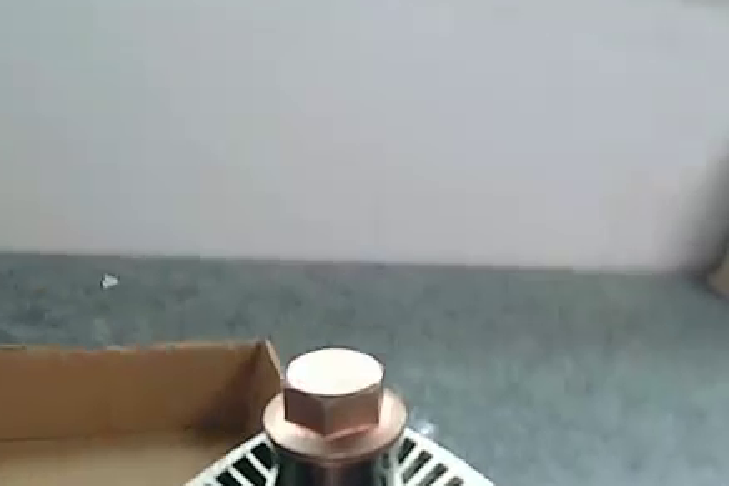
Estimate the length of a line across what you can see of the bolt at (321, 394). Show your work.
True span ≈ 1.5 cm
Opposite edges: (283, 394), (383, 394)
Apparent span = 383 - 283 = 100 px
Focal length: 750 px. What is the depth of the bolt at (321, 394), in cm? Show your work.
Distance from the camera = focal length * true span / apparent span = 750 * 1.5 / 100 = 11.2 cm
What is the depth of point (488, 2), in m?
0.46
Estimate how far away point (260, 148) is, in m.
0.47
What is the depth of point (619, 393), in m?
0.48
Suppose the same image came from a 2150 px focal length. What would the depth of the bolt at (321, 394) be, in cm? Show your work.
Distance from the camera = focal length * true span / apparent span = 2150 * 1.5 / 100 = 32.2 cm
